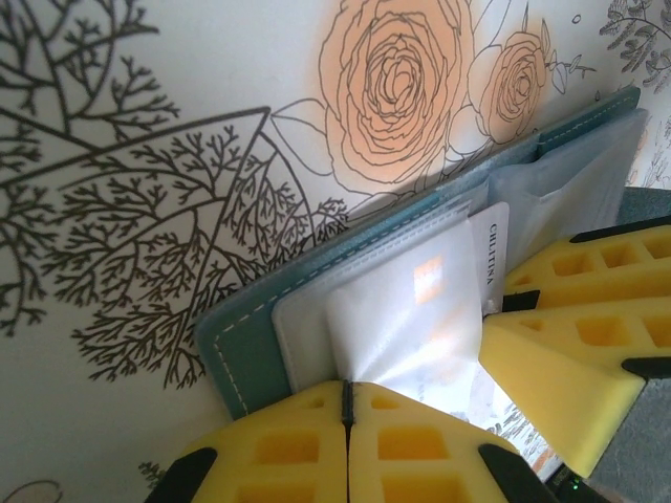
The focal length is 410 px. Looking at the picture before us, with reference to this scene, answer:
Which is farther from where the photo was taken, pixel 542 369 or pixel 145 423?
pixel 542 369

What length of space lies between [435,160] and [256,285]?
0.049 metres

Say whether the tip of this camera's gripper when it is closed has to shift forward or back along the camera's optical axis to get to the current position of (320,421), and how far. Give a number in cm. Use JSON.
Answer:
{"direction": "back", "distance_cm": 2.3}

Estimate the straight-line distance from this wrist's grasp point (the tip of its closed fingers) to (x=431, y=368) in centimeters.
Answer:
2.7

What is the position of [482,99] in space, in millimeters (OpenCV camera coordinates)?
(33, -35, 93)

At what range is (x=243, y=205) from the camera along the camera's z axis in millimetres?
64

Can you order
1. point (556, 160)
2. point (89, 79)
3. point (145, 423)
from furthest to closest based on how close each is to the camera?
point (556, 160)
point (145, 423)
point (89, 79)

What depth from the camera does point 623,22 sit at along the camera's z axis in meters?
0.124

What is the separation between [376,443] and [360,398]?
1.5 centimetres

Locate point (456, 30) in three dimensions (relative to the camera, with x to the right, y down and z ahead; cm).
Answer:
(2.3, -4.3, 7.9)

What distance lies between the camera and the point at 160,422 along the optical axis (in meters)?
0.070

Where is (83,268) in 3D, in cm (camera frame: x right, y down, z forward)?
(-3.3, 0.2, 5.2)

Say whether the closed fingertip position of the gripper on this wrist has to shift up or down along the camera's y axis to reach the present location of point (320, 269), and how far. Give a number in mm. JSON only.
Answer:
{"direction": "up", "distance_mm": 31}

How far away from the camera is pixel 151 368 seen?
0.065m

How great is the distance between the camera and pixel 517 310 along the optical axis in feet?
0.381

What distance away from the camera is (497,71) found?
0.305 feet

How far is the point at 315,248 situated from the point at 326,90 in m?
0.028

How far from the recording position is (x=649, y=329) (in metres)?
0.092

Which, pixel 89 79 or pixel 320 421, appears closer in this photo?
pixel 89 79

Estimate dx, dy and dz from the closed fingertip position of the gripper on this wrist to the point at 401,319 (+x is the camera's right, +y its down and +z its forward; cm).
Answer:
(1.2, -1.9, -0.1)

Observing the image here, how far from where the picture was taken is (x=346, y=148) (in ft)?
0.240

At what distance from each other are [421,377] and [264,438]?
0.051 metres

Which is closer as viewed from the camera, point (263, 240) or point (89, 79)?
point (89, 79)

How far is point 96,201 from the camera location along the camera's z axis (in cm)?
5.1

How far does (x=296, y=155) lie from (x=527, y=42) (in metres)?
0.069

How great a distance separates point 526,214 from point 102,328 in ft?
0.349

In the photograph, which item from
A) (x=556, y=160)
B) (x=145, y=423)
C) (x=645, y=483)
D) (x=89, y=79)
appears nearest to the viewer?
(x=89, y=79)
